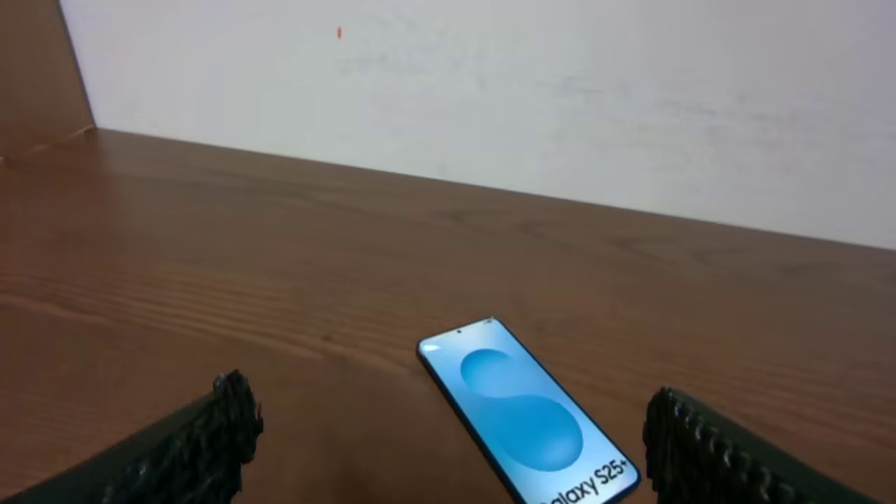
Tell me the gap between the fingertips and the phone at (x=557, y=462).
Options: 20.1 centimetres | 12.3 centimetres | 33.1 centimetres | 54.3 centimetres

20.1 centimetres

